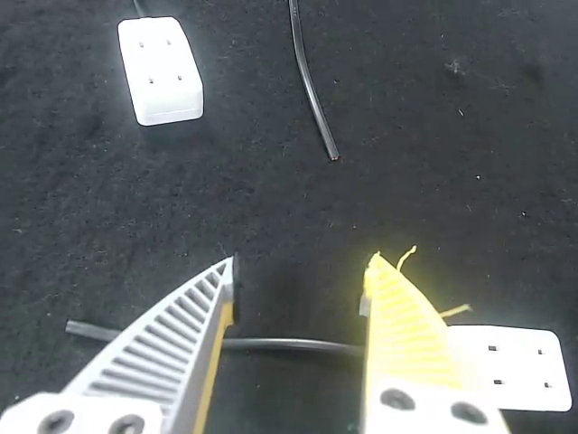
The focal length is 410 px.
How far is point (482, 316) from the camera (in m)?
0.182
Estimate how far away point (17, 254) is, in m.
0.157
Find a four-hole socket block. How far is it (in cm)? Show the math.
Position in the image: (160, 70)
Endpoints: (151, 18), (173, 122)
Apparent size = √((173 - 151)² + (122 - 18)²) = 106 px
Actual size ≈ 4.8 cm
Depth = focal length · actual size / apparent size = 410 · 4.8 / 106 = 18.6 cm
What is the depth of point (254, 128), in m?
0.202
